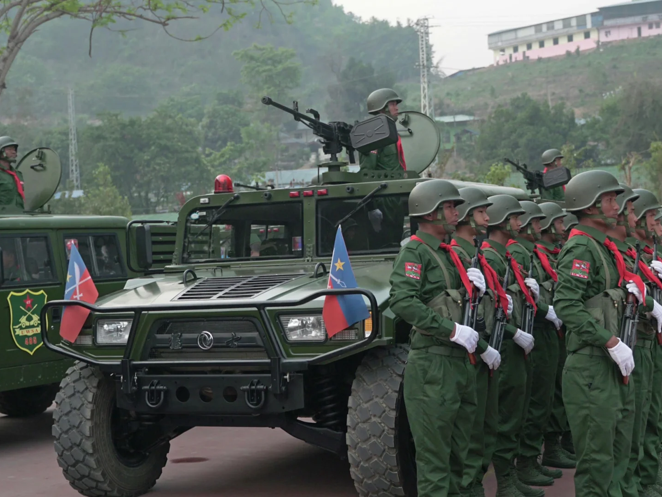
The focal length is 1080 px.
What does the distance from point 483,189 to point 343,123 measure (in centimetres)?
130

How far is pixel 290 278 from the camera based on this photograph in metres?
7.05

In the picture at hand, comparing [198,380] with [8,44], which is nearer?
[198,380]

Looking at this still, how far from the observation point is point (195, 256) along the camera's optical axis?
8041 millimetres

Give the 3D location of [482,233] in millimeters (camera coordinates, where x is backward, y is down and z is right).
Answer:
(-6626, -95, 930)

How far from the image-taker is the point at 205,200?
8.00m

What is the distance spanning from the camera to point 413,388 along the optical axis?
5.67 metres

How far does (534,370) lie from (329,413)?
63.6 inches

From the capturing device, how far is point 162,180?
254 ft

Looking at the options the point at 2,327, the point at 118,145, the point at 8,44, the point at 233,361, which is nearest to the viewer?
the point at 233,361

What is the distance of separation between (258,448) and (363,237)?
2413mm

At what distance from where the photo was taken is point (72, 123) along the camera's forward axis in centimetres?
7957

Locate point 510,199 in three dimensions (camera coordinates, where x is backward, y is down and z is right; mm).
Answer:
(-7551, -343, 1260)

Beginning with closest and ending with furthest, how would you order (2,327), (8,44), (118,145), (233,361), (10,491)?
1. (233,361)
2. (10,491)
3. (2,327)
4. (8,44)
5. (118,145)

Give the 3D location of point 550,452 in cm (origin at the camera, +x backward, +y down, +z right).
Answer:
(-789, 149, 161)

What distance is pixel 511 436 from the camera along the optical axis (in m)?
6.75

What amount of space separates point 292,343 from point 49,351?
4131mm

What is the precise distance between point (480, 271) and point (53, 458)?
14.8 ft

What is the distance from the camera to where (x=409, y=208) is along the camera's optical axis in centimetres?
597

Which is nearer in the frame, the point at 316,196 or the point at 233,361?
the point at 233,361

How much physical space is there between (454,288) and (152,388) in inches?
75.8

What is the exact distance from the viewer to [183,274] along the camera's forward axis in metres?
7.69
